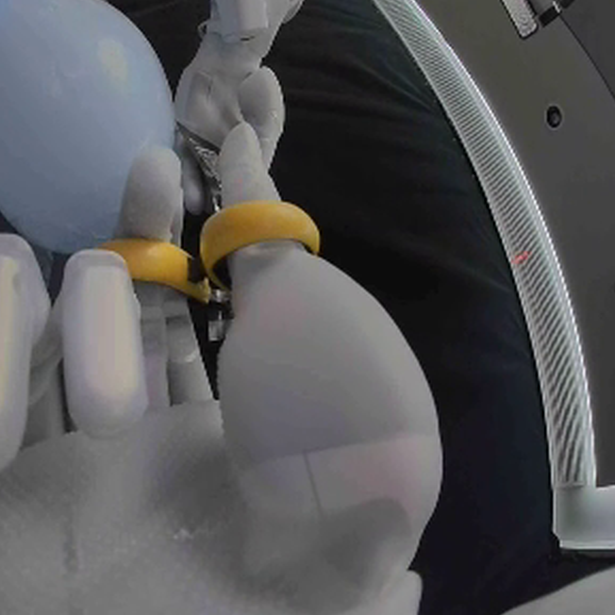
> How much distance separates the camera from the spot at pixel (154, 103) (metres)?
0.157 metres, roughly.
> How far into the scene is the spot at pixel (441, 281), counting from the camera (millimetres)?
It's roughly 1120 millimetres from the lens.
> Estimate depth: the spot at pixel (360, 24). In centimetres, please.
About 148.7 centimetres.
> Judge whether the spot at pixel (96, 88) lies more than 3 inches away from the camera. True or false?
true
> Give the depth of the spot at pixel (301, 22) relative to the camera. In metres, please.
I'd say 1.277 metres.
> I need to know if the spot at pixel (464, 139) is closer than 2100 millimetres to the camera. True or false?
true
